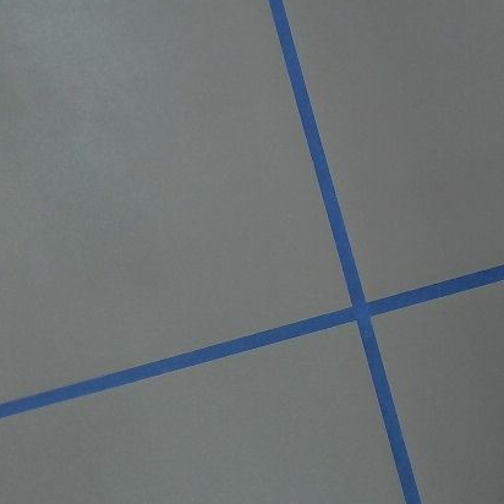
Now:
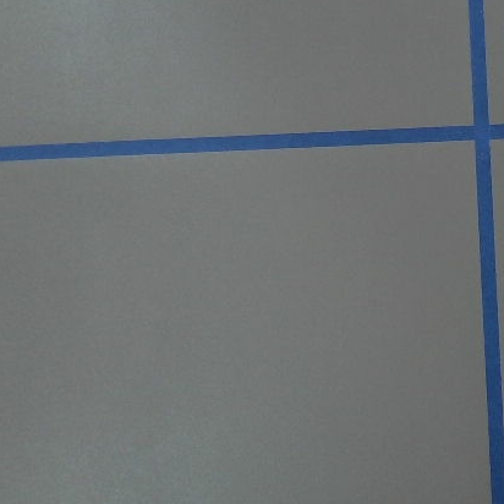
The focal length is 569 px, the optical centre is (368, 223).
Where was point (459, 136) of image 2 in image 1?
[341, 320]
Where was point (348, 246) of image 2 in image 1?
[264, 445]
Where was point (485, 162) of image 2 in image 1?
[370, 338]
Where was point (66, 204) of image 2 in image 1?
[13, 458]
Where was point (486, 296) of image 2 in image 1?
[401, 466]
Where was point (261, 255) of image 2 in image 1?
[189, 469]
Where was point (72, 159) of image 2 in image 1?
[10, 416]
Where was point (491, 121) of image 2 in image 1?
[367, 299]
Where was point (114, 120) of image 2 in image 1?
[38, 373]
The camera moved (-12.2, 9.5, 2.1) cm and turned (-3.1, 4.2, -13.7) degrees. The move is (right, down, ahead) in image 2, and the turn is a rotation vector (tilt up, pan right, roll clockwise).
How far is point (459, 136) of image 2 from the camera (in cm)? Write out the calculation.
Match in image 1: (341, 320)
Lens distortion: small
Without the rotation = (341, 320) rotated by (3.1, -4.2, 13.7) degrees = (281, 275)
Disparity in x = 281 - 459 = -178 px
Pixels from centre = 281 - 368 = -87 px
Depth = (focal length * move right - pixels from centre * move ahead) / disparity = (569 * (-12.2) - (-87) * 2.1) / (-178) = (-6941.8 - (-182.7)) / (-178) = -6759.1 / (-178) = 38.0 cm
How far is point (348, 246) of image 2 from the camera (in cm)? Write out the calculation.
Match in image 1: (264, 445)
Lens distortion: small
Without the rotation = (264, 445) rotated by (3.1, -4.2, 13.7) degrees = (176, 379)
Disparity in x = 176 - 348 = -172 px
Pixels from centre = 176 - 368 = -192 px
Depth = (focal length * move right - pixels from centre * move ahead) / disparity = (569 * (-12.2) - (-192) * 2.1) / (-172) = (-6941.8 - (-403.2)) / (-172) = -6538.6 / (-172) = 38.0 cm
